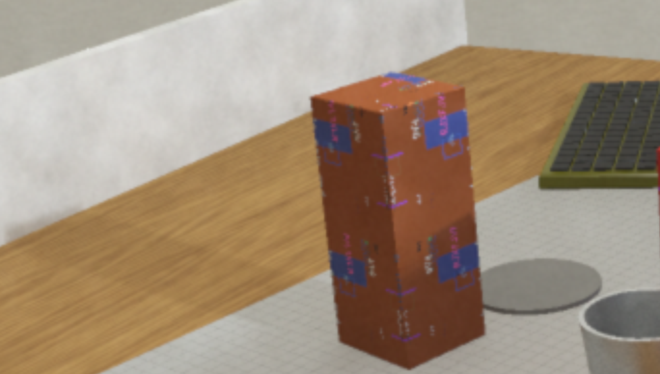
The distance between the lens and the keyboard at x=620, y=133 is 1.45 m.
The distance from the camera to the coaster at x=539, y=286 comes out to 1.16 m.
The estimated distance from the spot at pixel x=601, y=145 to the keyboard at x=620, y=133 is 0.03 m.
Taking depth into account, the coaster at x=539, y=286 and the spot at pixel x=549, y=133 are 0.40 m apart.
